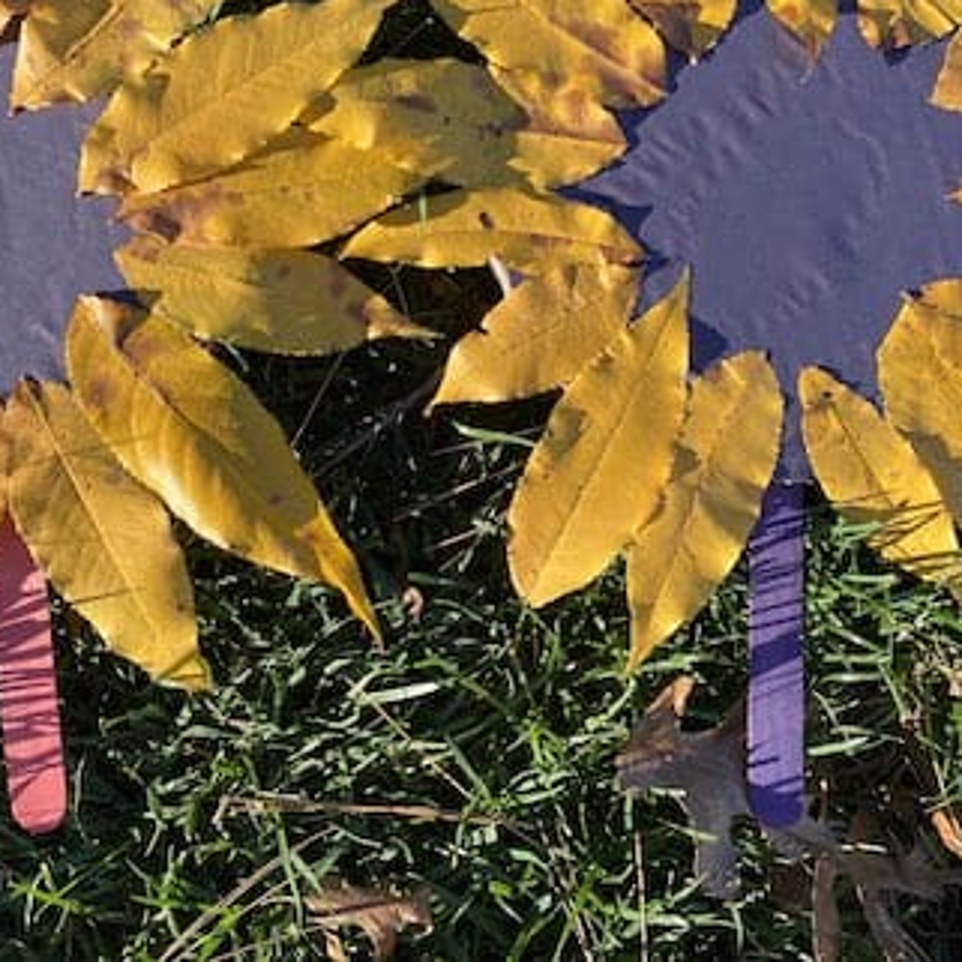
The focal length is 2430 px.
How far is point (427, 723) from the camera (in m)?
0.799
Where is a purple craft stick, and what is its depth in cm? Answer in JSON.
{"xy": [777, 660], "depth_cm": 76.8}
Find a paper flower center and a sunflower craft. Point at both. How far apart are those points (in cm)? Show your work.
Paper flower center: at (795, 196), depth ≈ 74.8 cm
Sunflower craft: at (789, 229), depth ≈ 74.7 cm
Difference across the image ≈ 1.0 cm
Depth difference = 74.8 - 74.7 = 0.1 cm
Total distance = sqrt(difference across the image^2 + depth difference^2) = sqrt(1.0^2 + 0.1^2) = 1.0 cm
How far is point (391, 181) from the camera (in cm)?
73.3
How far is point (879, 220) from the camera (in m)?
0.750
